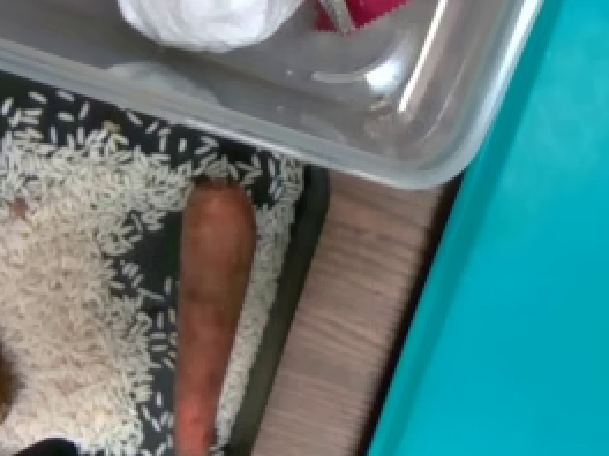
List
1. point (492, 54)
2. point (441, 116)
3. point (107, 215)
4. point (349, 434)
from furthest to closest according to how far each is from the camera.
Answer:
point (349, 434) → point (107, 215) → point (441, 116) → point (492, 54)

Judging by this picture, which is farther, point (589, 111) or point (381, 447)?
point (381, 447)

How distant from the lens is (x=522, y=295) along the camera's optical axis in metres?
0.31

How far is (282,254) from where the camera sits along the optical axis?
310mm

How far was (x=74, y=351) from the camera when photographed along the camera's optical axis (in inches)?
12.46

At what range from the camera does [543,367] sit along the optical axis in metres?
0.32

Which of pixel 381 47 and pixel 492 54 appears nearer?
pixel 492 54

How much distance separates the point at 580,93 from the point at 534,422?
14.7 centimetres

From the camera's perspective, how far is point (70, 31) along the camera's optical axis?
287 millimetres

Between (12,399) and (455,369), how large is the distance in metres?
0.18

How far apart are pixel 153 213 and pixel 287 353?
0.08 meters

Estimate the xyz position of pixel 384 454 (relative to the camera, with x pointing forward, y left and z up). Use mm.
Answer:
(326, -35, -99)

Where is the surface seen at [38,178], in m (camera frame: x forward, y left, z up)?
(0.306, 0.098, 0.019)

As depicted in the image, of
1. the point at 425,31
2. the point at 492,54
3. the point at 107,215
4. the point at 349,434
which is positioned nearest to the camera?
the point at 492,54

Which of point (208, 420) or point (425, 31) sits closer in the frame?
point (425, 31)

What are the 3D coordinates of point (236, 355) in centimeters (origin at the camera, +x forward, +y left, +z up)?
(31.7, 2.6, -5.2)

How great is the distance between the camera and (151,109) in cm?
20.5

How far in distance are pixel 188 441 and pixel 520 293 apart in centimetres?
14.9

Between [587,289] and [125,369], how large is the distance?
0.20 m

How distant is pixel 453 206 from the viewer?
0.31m

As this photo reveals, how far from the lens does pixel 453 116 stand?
0.707 ft

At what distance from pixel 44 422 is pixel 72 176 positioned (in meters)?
0.10

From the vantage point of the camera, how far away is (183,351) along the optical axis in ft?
1.00
